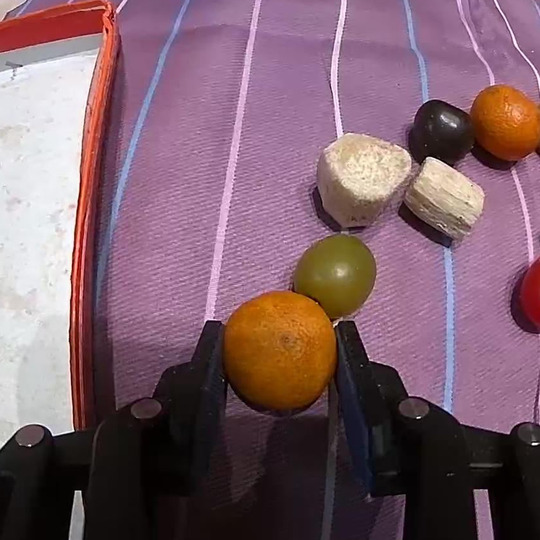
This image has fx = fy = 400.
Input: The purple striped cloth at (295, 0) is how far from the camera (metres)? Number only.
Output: 0.200
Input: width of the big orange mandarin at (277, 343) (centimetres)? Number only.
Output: 3.2
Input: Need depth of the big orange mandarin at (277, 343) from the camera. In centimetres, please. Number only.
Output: 10.4
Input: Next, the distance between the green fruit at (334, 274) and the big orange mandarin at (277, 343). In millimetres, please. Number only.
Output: 30
